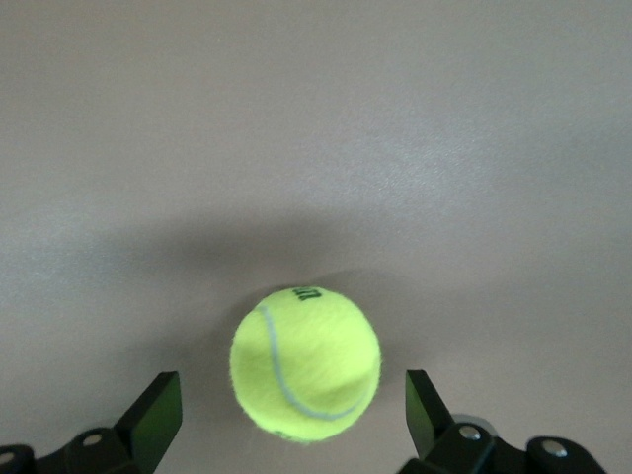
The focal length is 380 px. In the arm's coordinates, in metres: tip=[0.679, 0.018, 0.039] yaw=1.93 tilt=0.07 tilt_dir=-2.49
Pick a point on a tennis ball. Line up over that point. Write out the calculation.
Tennis ball: at (306, 359)
Spot straight below the gripper: (293, 377)
Offset right in the image ≈ 0.007 m
Offset up in the image ≈ 0.014 m
Image right, in the arm's axes = (cos(yaw), sin(yaw)) = (cos(1.93), sin(1.93)) = (-0.352, 0.936)
Image up, in the arm's axes = (-sin(yaw), cos(yaw)) = (-0.936, -0.352)
Move = offset right × image right + offset up × image up = 0.007 × (-0.352, 0.936) + 0.014 × (-0.936, -0.352) = (-0.016, 0.002) m
Target = tip + move = (0.679, 0.018) + (-0.016, 0.002) = (0.663, 0.020) m
Distance to move = √((-0.016)² + 0.002²) = 0.016 m
Lined up before the move (within 0.02 m)? 0.016 < 0.02, so yes
